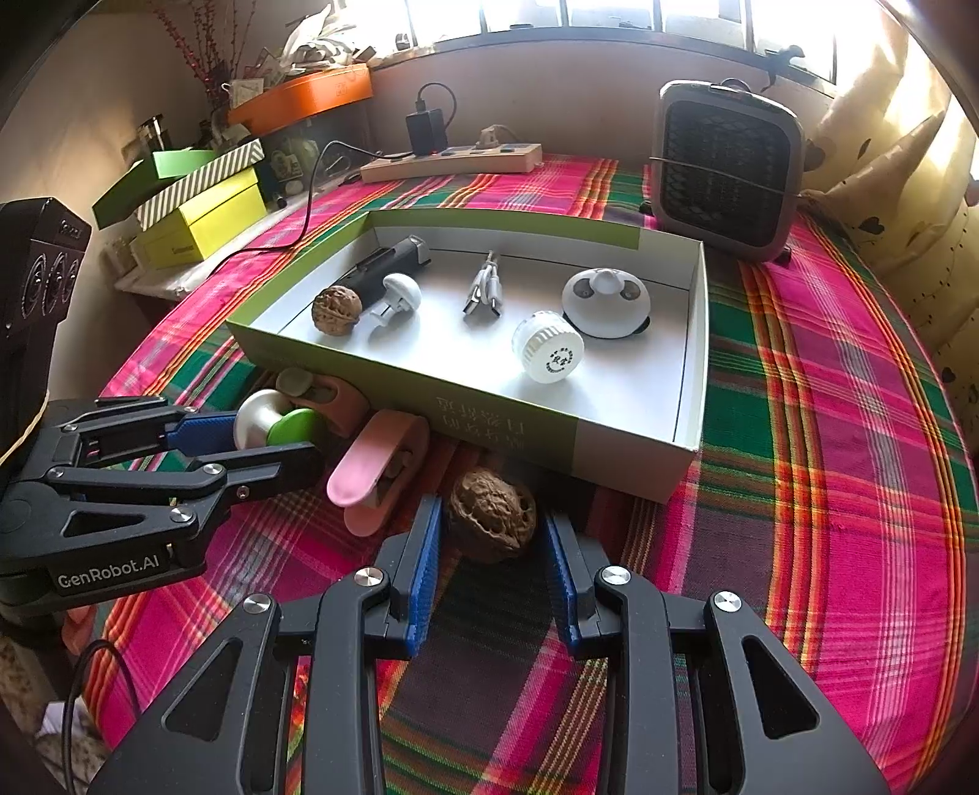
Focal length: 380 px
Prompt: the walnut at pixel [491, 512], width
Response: 0.027 metres

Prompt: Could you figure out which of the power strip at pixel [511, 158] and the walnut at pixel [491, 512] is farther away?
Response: The power strip

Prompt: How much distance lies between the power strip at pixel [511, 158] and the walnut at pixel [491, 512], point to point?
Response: 0.431 metres

